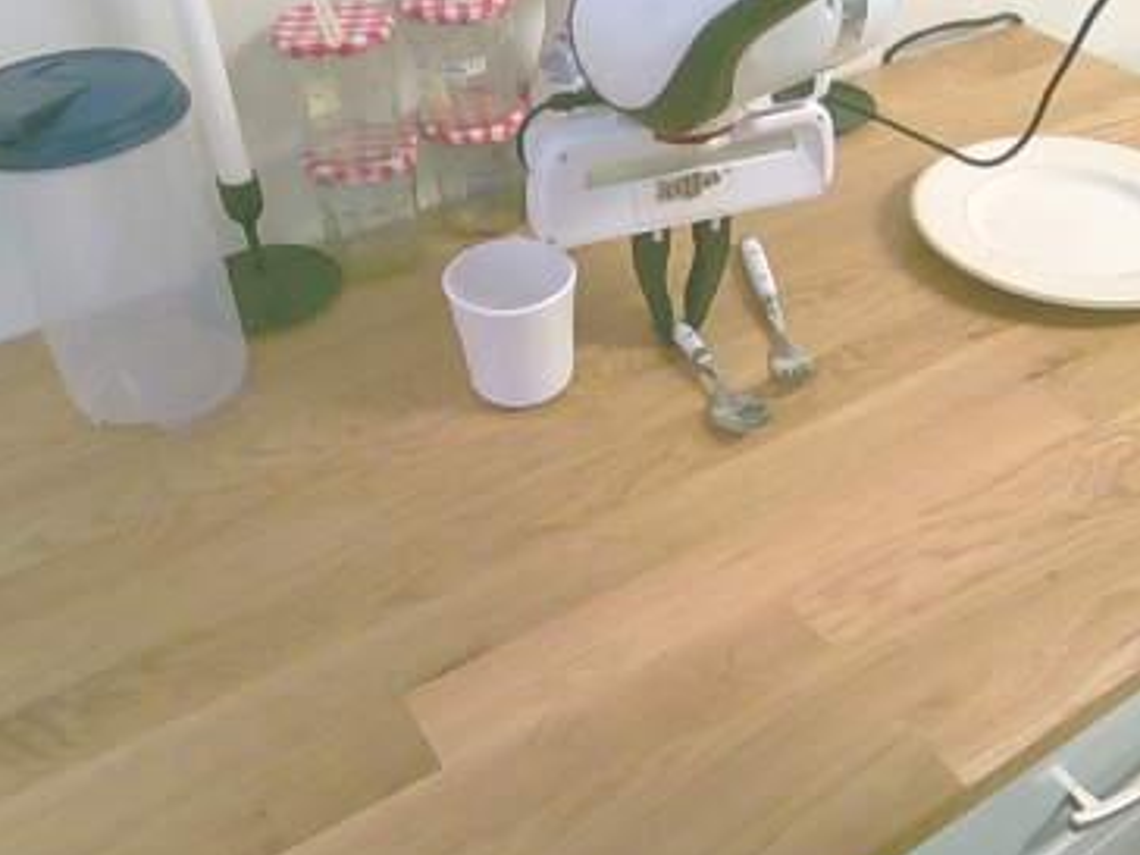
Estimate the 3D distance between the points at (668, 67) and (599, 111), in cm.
18.1
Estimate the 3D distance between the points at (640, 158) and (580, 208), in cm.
4.7
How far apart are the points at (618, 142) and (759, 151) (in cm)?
9.8
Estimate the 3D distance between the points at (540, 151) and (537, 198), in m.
0.03
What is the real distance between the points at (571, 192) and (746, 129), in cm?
11.4
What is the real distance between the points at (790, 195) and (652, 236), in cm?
9.5
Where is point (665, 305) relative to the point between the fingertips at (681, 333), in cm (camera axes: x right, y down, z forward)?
-1.0, -1.9, -3.3
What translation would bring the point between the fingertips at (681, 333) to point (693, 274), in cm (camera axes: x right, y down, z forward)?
0.9, -4.0, -2.5
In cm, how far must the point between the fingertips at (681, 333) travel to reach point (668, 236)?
8.9
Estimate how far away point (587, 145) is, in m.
0.72
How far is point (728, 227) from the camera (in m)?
0.81
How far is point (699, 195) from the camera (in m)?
0.78
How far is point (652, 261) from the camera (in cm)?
79.9
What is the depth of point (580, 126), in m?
0.73
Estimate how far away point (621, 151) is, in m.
0.74
